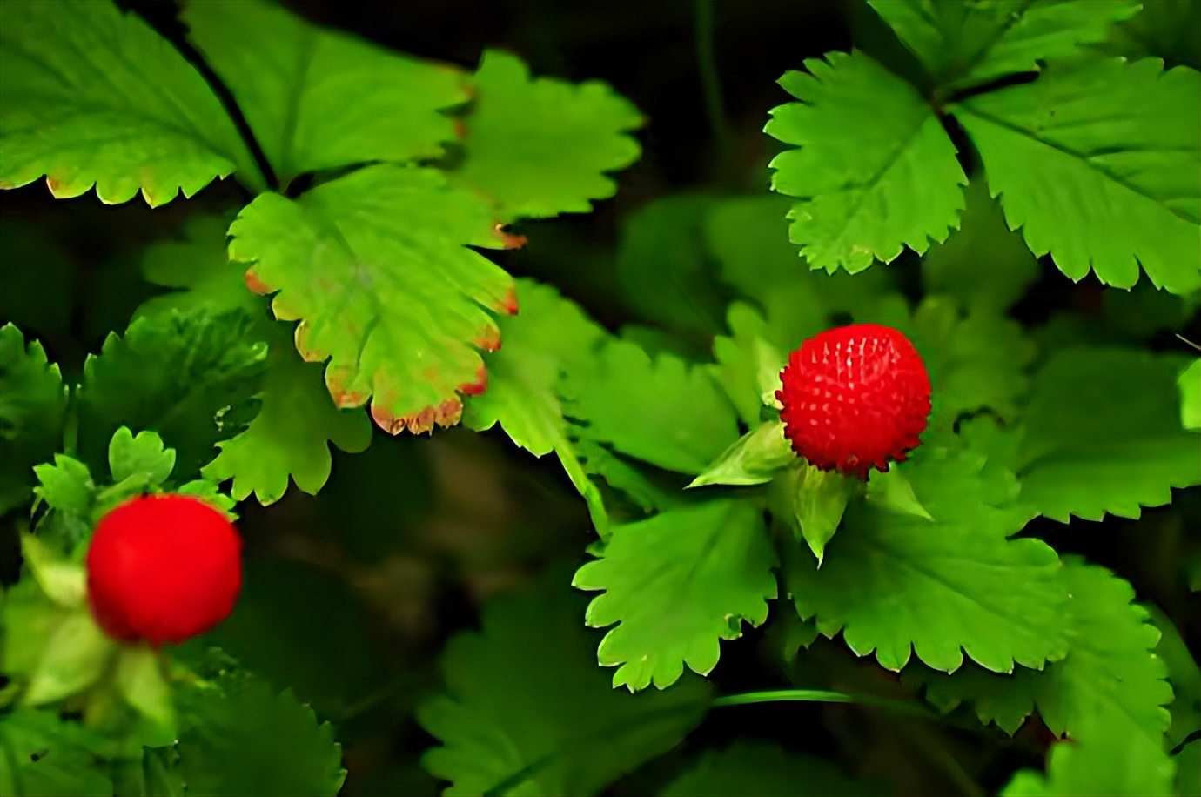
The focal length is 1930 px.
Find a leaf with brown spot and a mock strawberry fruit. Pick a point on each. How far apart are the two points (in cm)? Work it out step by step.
Leaf with brown spot: at (383, 287), depth ≈ 16.6 cm
Mock strawberry fruit: at (854, 398), depth ≈ 15.3 cm
Offset in the image plane ≈ 4.0 cm
Depth offset = 16.6 - 15.3 = 1.3 cm
Straight-line distance = √(offset in the image plane² + depth offset²) = √(4.0² + 1.3²) = 4.2 cm
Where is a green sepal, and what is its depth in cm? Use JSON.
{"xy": [751, 458], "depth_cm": 16.4}
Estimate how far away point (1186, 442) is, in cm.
17.8
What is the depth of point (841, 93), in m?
0.174
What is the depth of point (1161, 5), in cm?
18.6
